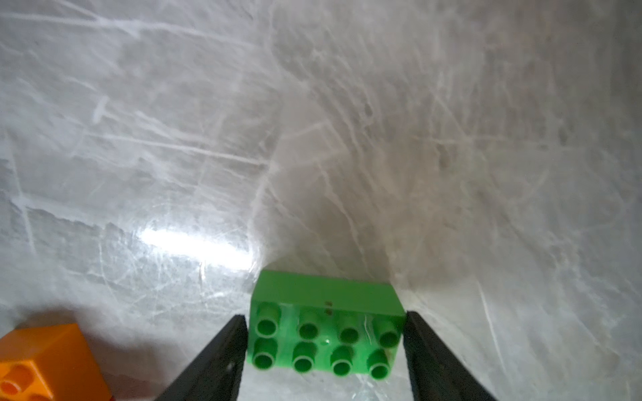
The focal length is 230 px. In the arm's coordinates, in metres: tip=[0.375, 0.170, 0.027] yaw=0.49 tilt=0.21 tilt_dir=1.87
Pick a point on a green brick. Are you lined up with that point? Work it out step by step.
Green brick: at (326, 333)
Going straight down, the gripper lands at: (321, 328)
Offset right in the picture ≈ 0.002 m
Offset up in the picture ≈ 0.001 m
Picture right, in the arm's axes = (cos(yaw), sin(yaw)) = (cos(0.49), sin(0.49)) = (0.882, 0.471)
Picture up, in the arm's axes = (-sin(yaw), cos(yaw)) = (-0.471, 0.882)
Move = offset right × picture right + offset up × picture up = 0.002 × (0.882, 0.471) + 0.001 × (-0.471, 0.882) = (0.001, 0.002) m
New position = tip + move = (0.375, 0.170) + (0.001, 0.002) = (0.376, 0.172) m
Length of the move = √(0.001² + 0.002²) = 0.002 m
Lined up (within 0.02 m)? 0.002 < 0.02, so yes
